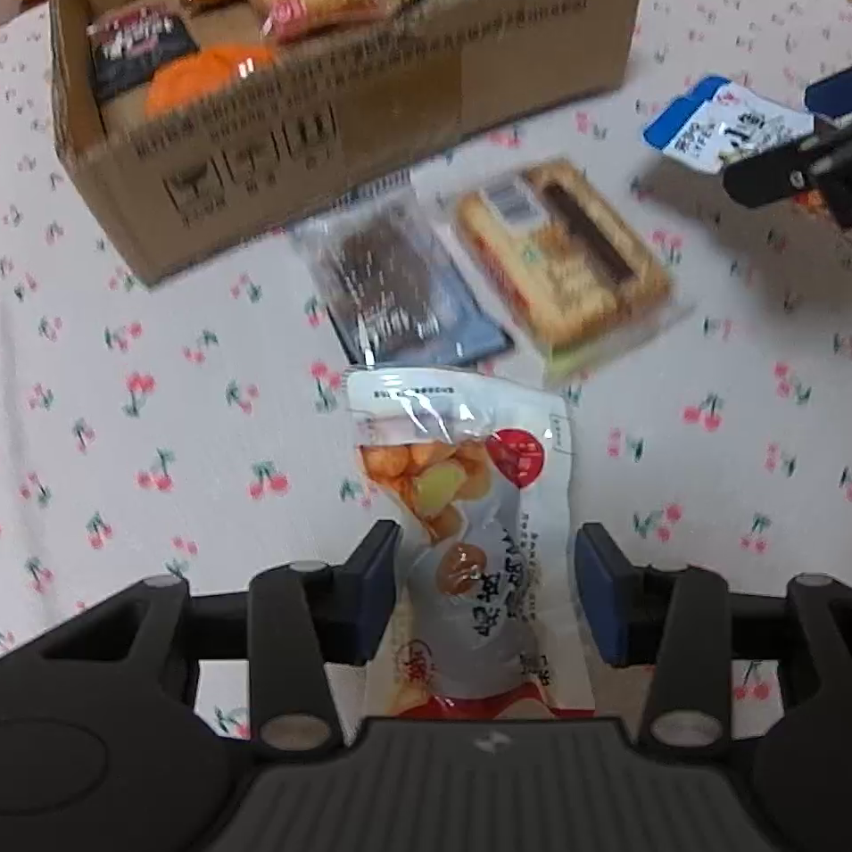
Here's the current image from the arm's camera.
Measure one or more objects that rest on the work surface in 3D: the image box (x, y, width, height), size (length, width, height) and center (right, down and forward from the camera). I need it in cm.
1. clear plastic snack package: [443, 158, 247, 227]; [8.1, 6.1, 1.9]; [4.9, -6.1, 23.9] cm

